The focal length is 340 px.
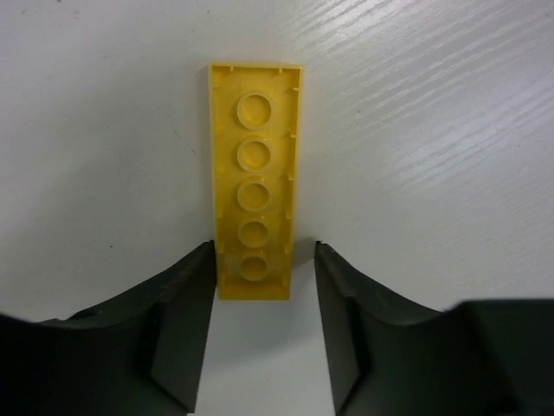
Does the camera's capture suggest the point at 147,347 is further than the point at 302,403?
No

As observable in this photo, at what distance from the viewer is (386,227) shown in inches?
5.90

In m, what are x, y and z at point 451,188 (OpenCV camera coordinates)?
(0.073, -0.008, 0.144)

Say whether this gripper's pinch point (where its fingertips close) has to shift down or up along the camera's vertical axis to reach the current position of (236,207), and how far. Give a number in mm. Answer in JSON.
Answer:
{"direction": "up", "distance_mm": 19}

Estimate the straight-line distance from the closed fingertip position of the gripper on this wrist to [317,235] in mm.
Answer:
24

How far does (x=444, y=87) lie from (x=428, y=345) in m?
0.113

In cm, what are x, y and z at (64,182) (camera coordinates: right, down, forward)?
(-8.7, -1.0, 13.6)

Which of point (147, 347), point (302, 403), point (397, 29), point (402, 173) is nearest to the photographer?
point (147, 347)

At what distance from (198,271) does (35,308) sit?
102 mm

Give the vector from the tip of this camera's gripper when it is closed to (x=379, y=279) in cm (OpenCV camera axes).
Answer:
(5.4, 1.5, 1.1)

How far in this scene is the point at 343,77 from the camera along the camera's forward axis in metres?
0.125

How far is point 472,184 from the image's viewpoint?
0.470 feet

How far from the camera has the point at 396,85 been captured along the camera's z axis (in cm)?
12.6

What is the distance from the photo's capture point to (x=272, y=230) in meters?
0.137

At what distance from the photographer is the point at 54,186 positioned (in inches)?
5.37

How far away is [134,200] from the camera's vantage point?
14.0 cm

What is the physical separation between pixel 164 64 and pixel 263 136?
0.044 m

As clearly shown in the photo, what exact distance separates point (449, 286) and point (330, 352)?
0.087m

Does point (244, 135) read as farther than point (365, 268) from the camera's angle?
No

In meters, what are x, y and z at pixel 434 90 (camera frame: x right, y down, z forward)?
(0.058, -0.045, 0.128)

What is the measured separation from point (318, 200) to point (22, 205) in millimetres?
123

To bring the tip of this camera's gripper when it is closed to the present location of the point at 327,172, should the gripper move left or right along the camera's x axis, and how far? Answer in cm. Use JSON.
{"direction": "right", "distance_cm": 2.6}

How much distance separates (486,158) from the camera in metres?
0.139

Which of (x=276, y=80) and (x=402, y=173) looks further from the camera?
(x=402, y=173)

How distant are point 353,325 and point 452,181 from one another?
0.097 metres

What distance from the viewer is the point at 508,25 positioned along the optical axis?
12.0 cm

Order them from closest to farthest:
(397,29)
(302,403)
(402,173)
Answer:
1. (397,29)
2. (402,173)
3. (302,403)
